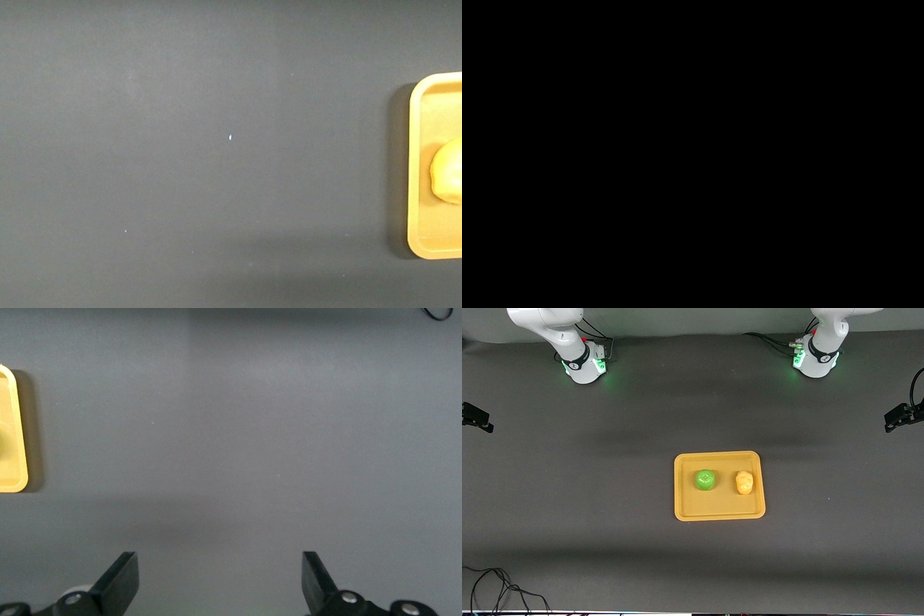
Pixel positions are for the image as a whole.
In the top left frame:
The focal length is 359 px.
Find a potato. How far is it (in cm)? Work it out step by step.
Pixel: (459, 169)
Endpoints: (459, 137), (459, 204)
Span in pixels = 204 - 137 = 67 px
True span ≈ 9.2 cm
Distance from the camera = focal length × true span / span in pixels = 359 × 9.2 / 67 = 49.3 cm
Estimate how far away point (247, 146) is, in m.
0.538
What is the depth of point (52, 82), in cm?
53.6
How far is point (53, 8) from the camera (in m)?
0.519
